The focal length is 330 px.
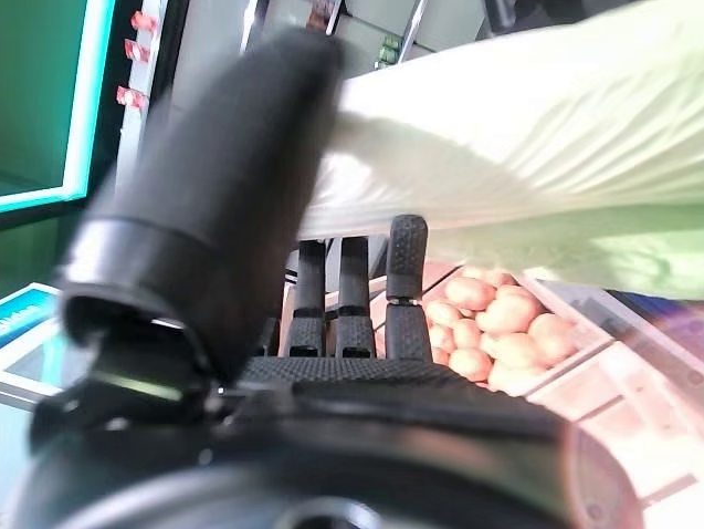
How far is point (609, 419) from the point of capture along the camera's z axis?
0.445 m

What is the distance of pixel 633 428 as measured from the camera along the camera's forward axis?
0.432 metres

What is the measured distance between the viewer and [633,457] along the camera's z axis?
416 millimetres

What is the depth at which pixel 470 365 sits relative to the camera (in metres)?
0.574

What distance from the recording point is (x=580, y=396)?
1.414ft

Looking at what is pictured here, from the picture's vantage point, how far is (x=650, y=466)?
40.0 centimetres

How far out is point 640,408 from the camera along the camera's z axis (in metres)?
0.436
